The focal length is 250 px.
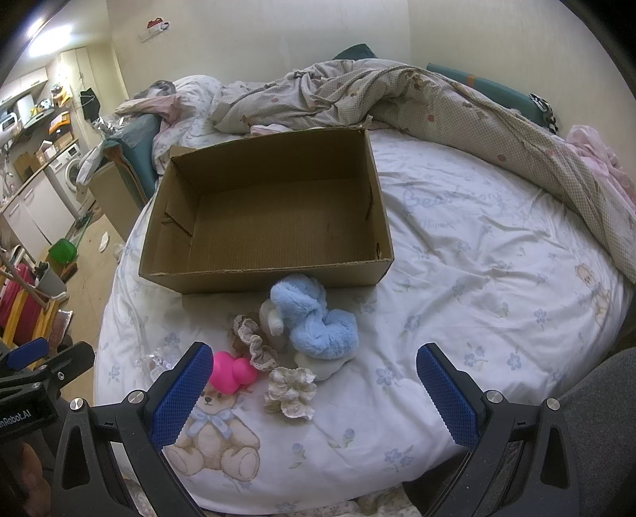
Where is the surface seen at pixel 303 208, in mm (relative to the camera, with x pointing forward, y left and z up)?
(356, 20, 101)

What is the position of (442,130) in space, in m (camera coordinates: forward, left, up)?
(0.530, -0.355, 0.407)

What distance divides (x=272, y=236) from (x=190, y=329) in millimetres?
174

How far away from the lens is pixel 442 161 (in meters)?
0.496

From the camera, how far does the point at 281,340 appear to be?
237 millimetres

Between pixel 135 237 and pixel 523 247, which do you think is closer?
pixel 523 247

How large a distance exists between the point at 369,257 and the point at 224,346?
0.216m

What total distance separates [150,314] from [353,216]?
33.8 centimetres

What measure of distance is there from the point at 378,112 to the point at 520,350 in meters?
0.776

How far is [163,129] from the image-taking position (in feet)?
1.901

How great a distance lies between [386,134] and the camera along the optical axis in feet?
2.120

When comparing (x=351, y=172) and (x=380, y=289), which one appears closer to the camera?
(x=380, y=289)

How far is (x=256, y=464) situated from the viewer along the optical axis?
18.4 centimetres

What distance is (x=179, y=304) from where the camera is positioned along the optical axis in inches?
11.98

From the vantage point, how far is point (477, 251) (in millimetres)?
305

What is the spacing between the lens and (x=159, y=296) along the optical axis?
0.318 meters

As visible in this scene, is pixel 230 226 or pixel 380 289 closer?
pixel 380 289

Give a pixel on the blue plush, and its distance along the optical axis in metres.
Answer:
(314, 314), 0.219 metres
